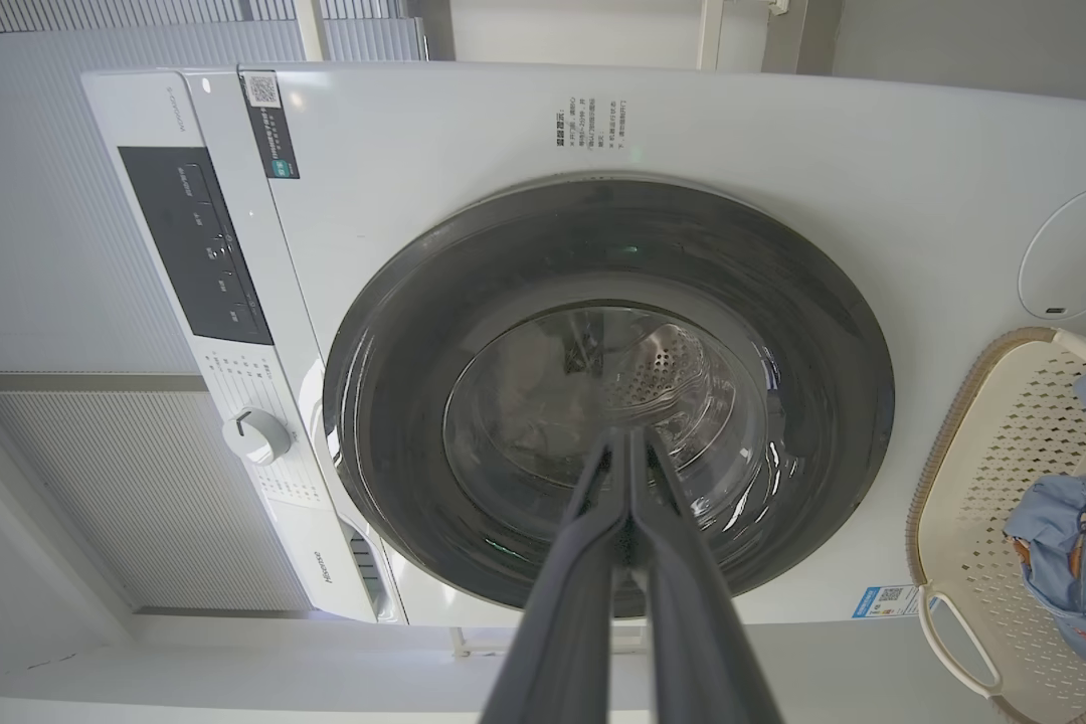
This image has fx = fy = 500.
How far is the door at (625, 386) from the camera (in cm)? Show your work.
True size ≈ 41.6 cm
Endpoints: (328, 406), (891, 370)
Size in pixels = √((891 - 328)² + (406 - 370)²) = 564 px
Distance = focal length · true size / size in pixels = 500 · 41.6 / 564 = 36.9 cm
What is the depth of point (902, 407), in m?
0.434
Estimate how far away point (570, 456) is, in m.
0.503
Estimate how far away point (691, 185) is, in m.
0.330
